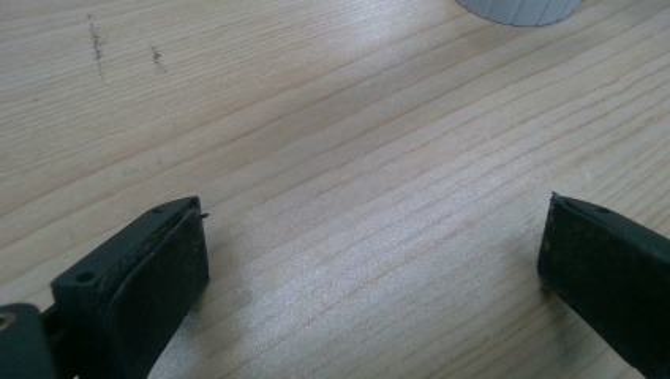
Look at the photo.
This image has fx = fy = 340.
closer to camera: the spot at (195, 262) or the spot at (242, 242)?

The spot at (195, 262).

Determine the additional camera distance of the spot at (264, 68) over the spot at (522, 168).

2.1 centimetres.

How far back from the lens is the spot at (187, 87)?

12.7 centimetres.

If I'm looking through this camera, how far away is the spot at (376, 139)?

11.6 centimetres.

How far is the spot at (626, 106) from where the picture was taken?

12.1 centimetres.

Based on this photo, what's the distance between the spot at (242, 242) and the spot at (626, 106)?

14.0 centimetres.

